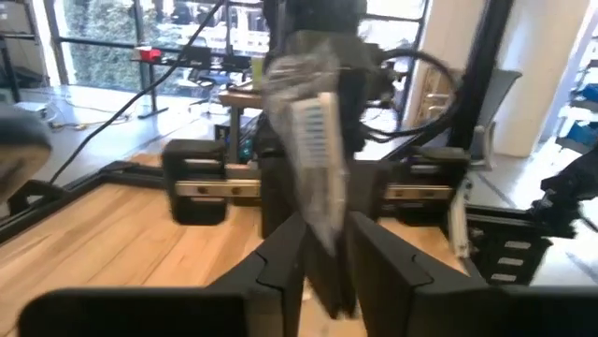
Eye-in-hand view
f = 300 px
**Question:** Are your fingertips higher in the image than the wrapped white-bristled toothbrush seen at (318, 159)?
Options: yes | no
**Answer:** no

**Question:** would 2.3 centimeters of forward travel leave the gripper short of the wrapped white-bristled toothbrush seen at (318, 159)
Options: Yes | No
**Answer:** No

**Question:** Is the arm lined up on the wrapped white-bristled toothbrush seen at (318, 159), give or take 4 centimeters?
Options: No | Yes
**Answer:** Yes

